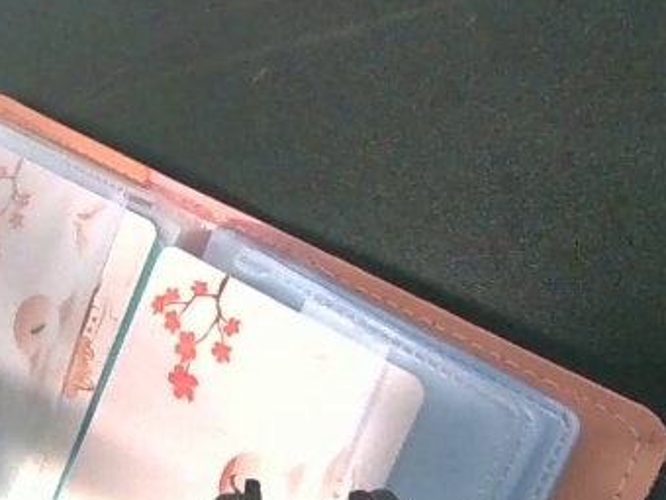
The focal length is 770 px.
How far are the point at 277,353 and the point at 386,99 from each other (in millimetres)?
47

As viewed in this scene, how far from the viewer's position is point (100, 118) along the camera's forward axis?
0.161 meters

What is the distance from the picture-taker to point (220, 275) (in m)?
0.129

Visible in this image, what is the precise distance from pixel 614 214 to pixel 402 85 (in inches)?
1.62

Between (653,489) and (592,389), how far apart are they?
0.015m

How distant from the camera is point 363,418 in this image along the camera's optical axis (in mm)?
115

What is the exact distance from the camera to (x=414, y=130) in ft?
0.427

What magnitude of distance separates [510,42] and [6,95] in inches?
4.56

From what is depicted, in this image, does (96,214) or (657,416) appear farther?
(96,214)

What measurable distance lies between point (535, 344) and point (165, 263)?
6.4 centimetres

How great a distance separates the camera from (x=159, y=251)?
0.453 feet

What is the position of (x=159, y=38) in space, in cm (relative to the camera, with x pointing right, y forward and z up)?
(-3.6, 15.7, 4.4)

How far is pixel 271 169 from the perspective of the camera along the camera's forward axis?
141 millimetres

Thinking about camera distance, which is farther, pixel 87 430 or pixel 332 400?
pixel 87 430

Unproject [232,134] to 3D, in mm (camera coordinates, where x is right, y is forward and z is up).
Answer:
(-19, 146, 22)

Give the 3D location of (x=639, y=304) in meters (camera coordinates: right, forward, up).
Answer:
(0.043, 0.112, -0.008)

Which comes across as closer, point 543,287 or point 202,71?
point 543,287

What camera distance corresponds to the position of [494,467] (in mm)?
109

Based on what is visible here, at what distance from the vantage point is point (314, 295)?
0.125 meters

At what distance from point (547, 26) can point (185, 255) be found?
0.071 metres

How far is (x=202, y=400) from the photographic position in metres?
0.127
